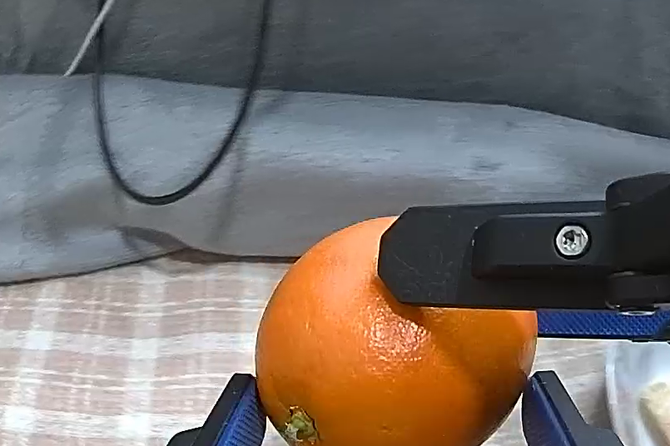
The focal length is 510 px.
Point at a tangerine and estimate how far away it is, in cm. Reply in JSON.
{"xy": [379, 388], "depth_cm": 9.8}
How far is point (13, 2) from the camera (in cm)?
16.5
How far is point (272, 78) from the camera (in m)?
0.24
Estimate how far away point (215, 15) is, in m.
0.21
